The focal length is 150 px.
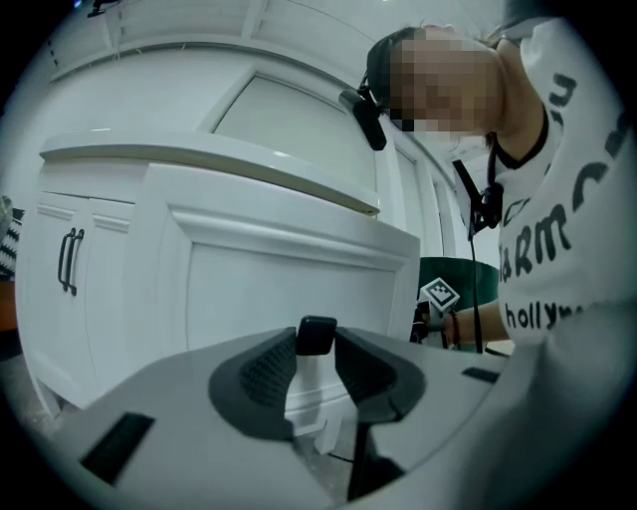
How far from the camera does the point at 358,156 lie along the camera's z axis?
4.451 ft

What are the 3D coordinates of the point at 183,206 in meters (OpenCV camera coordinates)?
(-0.103, -0.037, 0.088)

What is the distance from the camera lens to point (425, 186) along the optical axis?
1.808m

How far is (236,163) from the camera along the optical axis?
220 millimetres

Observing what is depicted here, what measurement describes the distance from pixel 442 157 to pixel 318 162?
2439mm

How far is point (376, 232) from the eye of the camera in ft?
0.447

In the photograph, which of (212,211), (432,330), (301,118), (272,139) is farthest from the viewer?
(301,118)

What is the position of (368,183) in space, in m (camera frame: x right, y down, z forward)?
(0.493, -0.717, 1.372)

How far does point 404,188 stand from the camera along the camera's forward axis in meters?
1.671

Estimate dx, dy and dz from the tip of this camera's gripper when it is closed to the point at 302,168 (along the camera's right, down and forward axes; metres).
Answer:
(-0.042, -0.223, 0.157)

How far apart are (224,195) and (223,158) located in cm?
18.7

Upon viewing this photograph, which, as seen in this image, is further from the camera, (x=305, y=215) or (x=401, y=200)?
(x=401, y=200)

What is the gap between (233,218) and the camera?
0.100 m

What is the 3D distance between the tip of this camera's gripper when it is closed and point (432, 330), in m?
0.237

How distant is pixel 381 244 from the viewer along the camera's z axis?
0.138 m

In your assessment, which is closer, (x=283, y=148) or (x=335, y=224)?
(x=335, y=224)

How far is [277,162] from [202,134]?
152mm

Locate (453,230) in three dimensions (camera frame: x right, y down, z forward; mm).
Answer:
(2228, -413, 1983)

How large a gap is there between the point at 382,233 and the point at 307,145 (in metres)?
1.291

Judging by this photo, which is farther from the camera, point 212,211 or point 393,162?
point 393,162

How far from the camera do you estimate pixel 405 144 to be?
5.671 ft

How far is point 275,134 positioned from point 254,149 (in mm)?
1049

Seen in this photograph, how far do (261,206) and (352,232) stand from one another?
78 mm

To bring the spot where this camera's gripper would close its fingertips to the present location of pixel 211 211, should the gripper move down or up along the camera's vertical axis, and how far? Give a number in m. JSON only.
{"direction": "up", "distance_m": 0.086}

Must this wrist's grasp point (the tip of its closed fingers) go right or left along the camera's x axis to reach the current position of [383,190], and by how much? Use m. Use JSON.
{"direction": "right", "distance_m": 0.624}

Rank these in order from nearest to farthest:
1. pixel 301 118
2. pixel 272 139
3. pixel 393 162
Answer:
1. pixel 272 139
2. pixel 301 118
3. pixel 393 162

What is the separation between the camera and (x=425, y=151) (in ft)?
6.025
